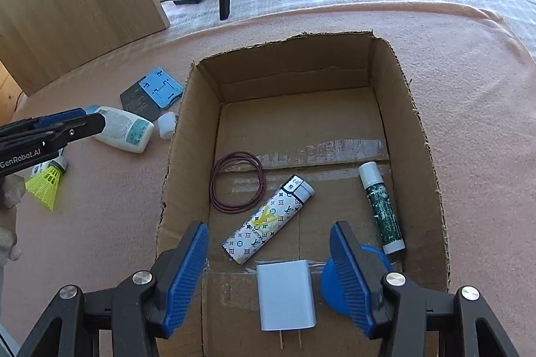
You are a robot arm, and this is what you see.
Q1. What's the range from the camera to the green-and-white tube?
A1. around 17.3 cm

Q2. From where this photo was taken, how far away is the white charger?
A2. around 15.5 cm

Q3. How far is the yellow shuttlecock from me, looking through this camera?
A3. around 27.6 cm

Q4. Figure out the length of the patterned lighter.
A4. around 8.2 cm

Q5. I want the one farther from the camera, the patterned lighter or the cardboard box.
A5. the patterned lighter

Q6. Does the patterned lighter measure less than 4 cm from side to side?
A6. yes

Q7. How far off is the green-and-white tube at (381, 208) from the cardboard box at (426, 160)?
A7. around 5.0 cm

